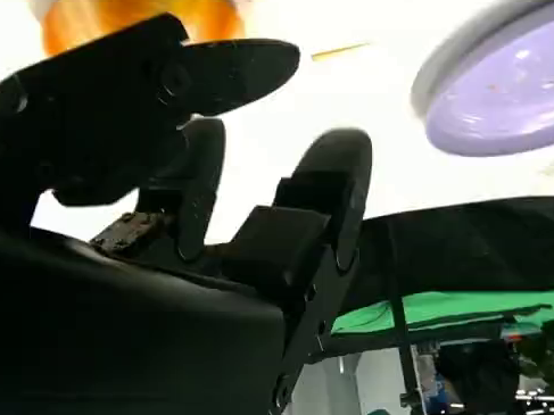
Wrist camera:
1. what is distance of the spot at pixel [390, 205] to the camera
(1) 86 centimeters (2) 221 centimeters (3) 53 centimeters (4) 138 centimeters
3
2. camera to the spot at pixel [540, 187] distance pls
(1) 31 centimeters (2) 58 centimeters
2
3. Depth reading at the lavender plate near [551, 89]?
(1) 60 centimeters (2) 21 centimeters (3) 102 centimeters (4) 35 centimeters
4
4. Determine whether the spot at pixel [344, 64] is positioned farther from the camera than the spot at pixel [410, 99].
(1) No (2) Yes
1
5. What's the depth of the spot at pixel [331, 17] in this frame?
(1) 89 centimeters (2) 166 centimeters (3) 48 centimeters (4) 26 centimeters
4
